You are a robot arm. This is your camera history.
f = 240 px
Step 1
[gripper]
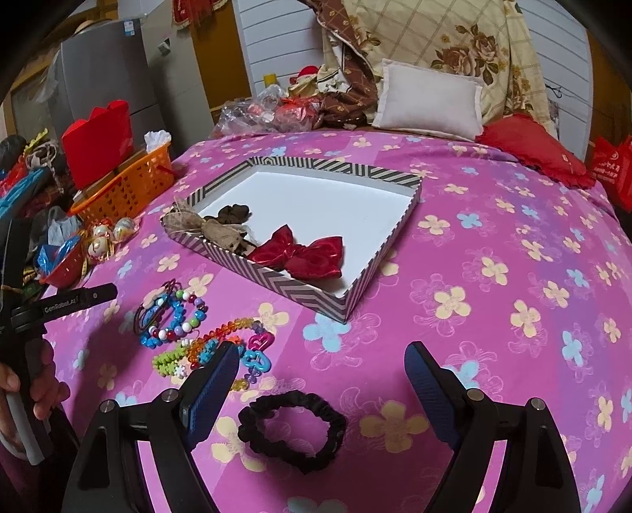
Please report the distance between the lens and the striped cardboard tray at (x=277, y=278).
Approx. 20.6 cm.
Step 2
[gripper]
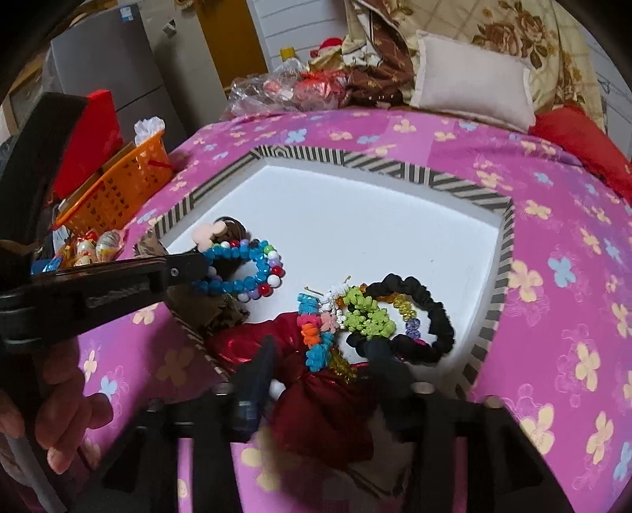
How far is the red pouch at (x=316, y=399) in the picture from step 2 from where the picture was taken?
Approx. 10.5 cm.
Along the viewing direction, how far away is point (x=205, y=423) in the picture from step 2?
Approx. 5.7 cm.
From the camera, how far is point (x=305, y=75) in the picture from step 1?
Approx. 80.4 cm.
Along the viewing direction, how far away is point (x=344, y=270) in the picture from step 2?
Approx. 18.8 cm.
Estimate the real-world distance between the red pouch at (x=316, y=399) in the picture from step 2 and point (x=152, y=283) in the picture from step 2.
Approx. 9.2 cm.
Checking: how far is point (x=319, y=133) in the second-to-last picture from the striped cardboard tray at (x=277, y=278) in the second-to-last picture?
Approx. 61.9 cm.
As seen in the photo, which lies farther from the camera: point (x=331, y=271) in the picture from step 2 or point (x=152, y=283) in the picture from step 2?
Point (x=331, y=271) in the picture from step 2.
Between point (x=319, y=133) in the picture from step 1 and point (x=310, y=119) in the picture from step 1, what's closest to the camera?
Point (x=319, y=133) in the picture from step 1.
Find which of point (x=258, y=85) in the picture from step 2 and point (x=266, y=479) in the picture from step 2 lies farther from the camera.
Point (x=258, y=85) in the picture from step 2.
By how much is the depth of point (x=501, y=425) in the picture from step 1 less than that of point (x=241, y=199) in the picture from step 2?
23.6 cm.
